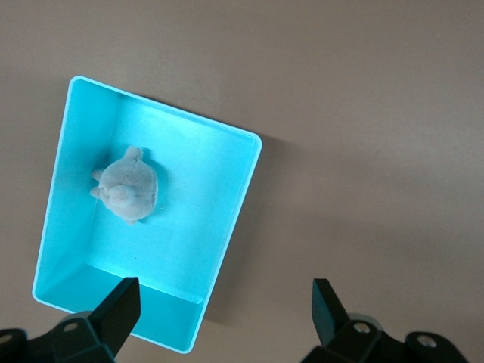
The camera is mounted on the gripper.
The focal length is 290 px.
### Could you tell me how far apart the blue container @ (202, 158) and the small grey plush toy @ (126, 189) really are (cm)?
around 12.4 cm

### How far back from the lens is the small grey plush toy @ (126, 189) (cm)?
around 37.8 cm

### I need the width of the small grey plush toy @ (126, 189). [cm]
around 8.1 cm

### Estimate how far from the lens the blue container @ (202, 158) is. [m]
around 0.453 m

